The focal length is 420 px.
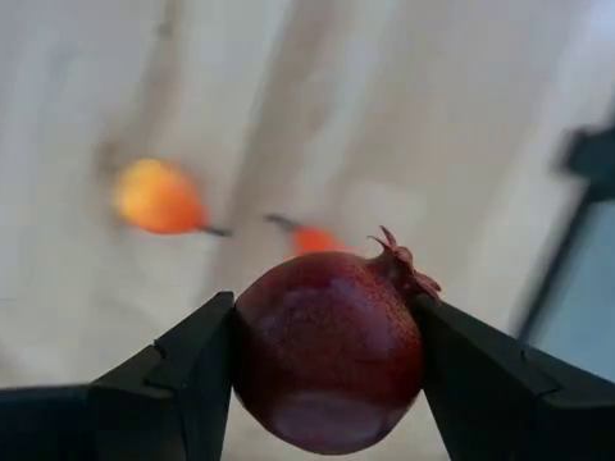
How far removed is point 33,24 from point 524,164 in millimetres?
242

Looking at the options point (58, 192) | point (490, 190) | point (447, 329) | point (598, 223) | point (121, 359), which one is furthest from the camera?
point (598, 223)

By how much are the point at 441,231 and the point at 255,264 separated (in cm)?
10.4

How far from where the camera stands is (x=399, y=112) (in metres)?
0.209

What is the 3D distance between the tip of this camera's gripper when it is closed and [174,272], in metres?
0.110

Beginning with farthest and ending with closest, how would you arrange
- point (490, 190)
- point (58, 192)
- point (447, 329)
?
point (490, 190)
point (58, 192)
point (447, 329)

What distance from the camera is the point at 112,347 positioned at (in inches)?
7.73

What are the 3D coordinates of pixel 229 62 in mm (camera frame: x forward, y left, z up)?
(180, 34, 74)

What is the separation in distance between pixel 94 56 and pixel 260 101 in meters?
0.071

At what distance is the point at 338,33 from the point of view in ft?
0.626

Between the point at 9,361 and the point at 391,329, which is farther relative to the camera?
the point at 9,361

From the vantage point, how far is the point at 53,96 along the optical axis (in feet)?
0.538

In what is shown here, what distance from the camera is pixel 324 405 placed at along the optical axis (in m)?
0.086

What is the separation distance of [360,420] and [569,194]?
0.733 feet

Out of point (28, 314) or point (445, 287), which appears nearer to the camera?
point (28, 314)

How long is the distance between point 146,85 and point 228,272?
0.305 feet

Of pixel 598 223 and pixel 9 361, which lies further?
pixel 598 223

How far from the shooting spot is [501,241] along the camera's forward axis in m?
0.242

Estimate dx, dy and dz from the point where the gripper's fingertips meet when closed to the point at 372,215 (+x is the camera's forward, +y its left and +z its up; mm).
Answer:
(109, -29, 28)

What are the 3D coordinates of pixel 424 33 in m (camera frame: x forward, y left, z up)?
(0.203, -0.056, 0.095)

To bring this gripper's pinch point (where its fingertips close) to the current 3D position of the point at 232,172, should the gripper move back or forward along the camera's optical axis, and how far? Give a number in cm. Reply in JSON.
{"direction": "forward", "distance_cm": 8.3}

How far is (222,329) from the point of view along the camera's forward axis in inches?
3.29

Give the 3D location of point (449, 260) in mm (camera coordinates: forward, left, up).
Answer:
(238, -80, -17)

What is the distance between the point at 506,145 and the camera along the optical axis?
22.7cm

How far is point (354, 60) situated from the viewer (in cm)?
19.6

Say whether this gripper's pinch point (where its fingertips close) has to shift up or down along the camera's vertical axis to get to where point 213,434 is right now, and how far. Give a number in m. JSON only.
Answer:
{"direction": "down", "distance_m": 0.020}

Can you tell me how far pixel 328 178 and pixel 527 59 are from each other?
12.1 cm
